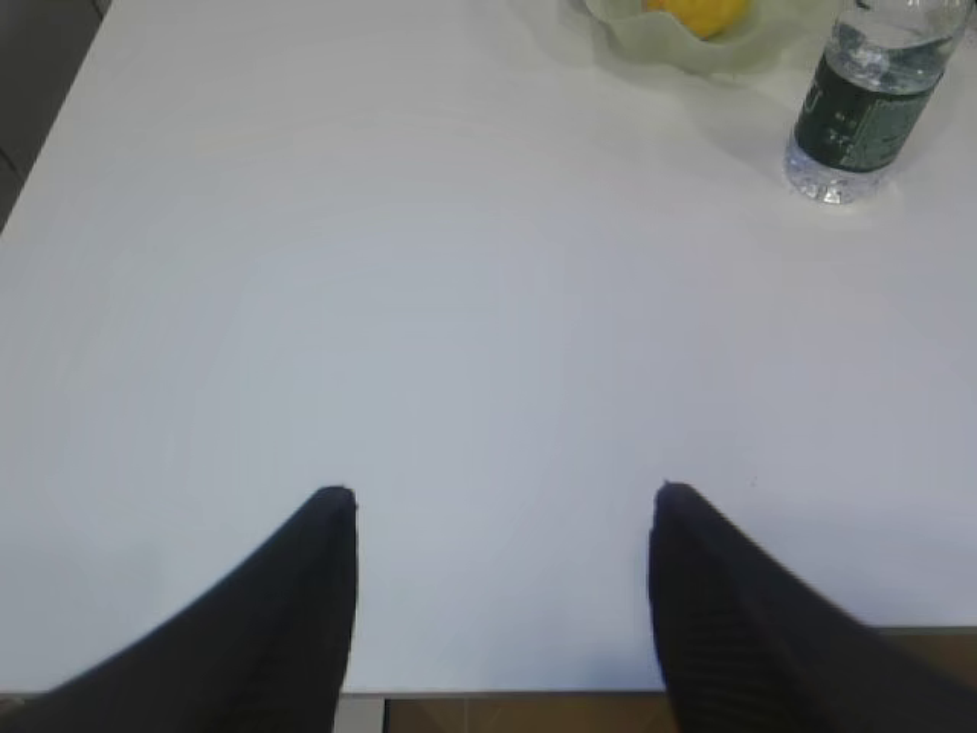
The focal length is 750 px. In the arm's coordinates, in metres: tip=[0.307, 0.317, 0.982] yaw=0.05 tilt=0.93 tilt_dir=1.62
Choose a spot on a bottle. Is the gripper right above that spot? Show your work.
Bottle: pixel (890, 46)
Going straight down, the gripper lands at: (492, 706)
Error right in the picture: about 0.182 m
Error up in the picture: about 0.268 m
Picture right, in the arm's axes = (cos(yaw), sin(yaw)) = (cos(0.05), sin(0.05)) = (0.999, 0.050)
Picture up, in the arm's axes = (-sin(yaw), cos(yaw)) = (-0.050, 0.999)
Move = error right * picture right + error up * picture up = 0.182 * (0.999, 0.050) + 0.268 * (-0.050, 0.999) = (0.168, 0.277) m
Target = tip + move = (0.307, 0.317) + (0.168, 0.277) = (0.475, 0.594) m
Length of the move = sqrt(0.168^2 + 0.277^2) = 0.324 m
Lined up (within 0.02 m)? 0.324 >= 0.02, so no
